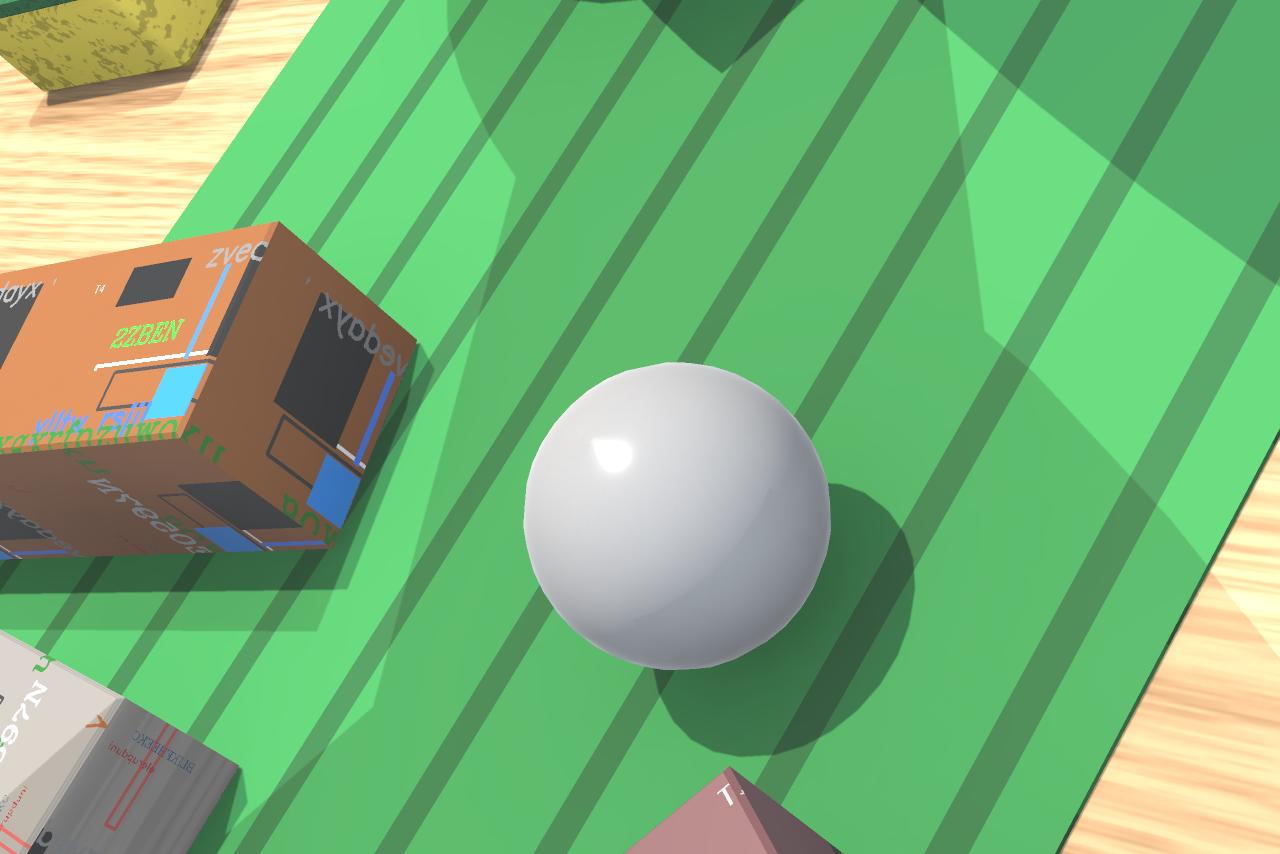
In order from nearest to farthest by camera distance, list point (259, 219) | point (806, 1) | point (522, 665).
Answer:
point (522, 665) → point (806, 1) → point (259, 219)

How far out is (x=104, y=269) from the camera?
381 millimetres

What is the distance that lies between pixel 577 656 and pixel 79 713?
85mm

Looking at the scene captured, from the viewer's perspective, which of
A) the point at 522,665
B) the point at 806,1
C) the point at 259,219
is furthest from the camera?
the point at 259,219

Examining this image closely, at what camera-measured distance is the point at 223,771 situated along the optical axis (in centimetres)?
34.0

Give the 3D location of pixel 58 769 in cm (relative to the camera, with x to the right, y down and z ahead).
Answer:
(-9.3, 5.5, 32.3)

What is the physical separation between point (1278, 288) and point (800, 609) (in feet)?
0.26

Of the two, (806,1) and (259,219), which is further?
(259,219)

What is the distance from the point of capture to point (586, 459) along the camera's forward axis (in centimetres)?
26.6

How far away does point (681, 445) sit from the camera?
263mm

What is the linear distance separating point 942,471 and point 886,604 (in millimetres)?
21

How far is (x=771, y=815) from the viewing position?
22.9 centimetres

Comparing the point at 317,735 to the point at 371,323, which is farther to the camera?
the point at 371,323

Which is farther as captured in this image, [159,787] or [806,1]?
[806,1]

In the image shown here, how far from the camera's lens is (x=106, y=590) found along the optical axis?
396 millimetres

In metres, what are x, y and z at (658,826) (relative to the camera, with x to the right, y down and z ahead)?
(0.002, 0.046, 0.230)

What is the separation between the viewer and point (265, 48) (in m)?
0.48

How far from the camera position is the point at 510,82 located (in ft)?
1.34

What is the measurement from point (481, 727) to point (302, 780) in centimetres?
3.7

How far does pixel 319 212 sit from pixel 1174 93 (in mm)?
194

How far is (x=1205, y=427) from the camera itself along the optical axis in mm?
264

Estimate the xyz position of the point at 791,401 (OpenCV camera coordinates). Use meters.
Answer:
(0.023, -0.004, 0.312)

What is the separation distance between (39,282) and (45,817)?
0.12m
